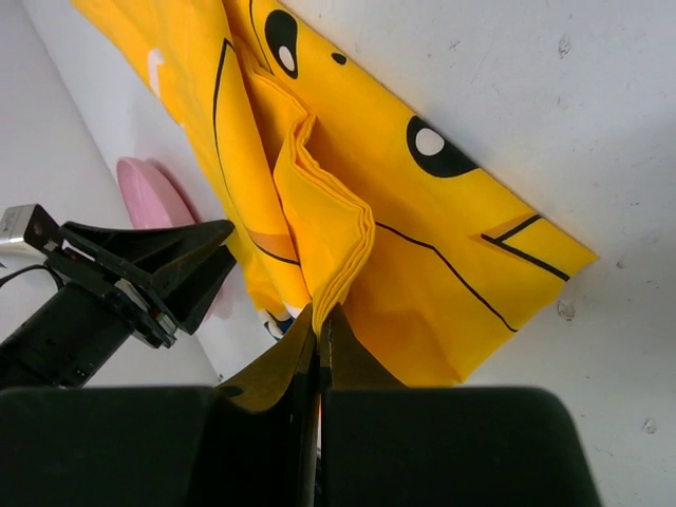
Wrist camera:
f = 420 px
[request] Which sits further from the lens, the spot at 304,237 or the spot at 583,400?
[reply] spot at 304,237
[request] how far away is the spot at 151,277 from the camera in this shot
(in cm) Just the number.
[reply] 26.8
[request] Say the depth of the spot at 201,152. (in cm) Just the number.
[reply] 25.0
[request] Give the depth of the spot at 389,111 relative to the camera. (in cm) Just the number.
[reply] 15.1
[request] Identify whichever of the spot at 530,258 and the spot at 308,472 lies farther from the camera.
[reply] spot at 530,258
